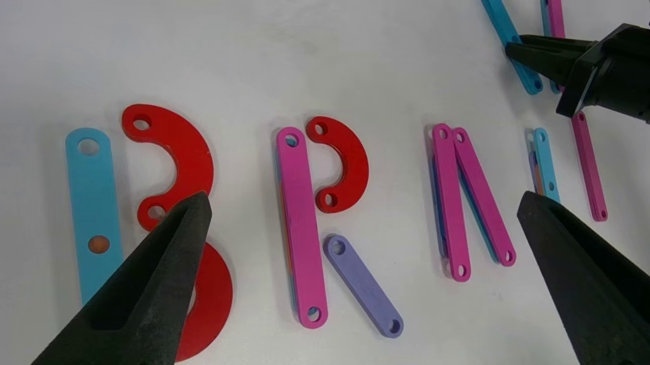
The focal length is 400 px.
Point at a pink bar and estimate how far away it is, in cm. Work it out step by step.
Location: (293, 161)
Opposite edges: (289, 127), (313, 328)
Size in the image = sqrt((313 - 289)^2 + (328 - 127)^2) = 202 px
Actual size: about 13.1 cm
Distance from the camera = focal length * actual size / size in the image = 400 * 13.1 / 202 = 25.9 cm
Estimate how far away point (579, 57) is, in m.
0.357
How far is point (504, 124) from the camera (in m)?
0.390
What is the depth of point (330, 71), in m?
0.298
